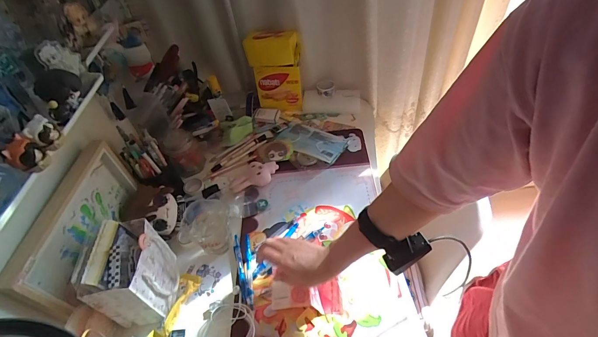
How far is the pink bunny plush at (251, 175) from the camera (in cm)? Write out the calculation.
Opposite edges: (232, 180), (278, 169)
Physical size: about 11.0 cm
Size in the image = sqrt((278 - 232)^2 + (180 - 169)^2) = 47 px
Focal length: about 320 px
Distance = focal length * physical size / size in the image = 320 * 11.0 / 47 = 74.9 cm
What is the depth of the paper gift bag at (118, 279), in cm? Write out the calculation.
Opposite edges: (128, 221), (127, 327)
Physical size: about 18.1 cm
Size in the image = sqrt((128 - 127)^2 + (327 - 221)^2) = 106 px
Distance = focal length * physical size / size in the image = 320 * 18.1 / 106 = 54.6 cm
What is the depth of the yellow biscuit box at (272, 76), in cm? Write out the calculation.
Opposite edges: (273, 30), (273, 108)
Physical size: about 20.7 cm
Size in the image = 108 - 30 = 78 px
Distance = focal length * physical size / size in the image = 320 * 20.7 / 78 = 84.9 cm
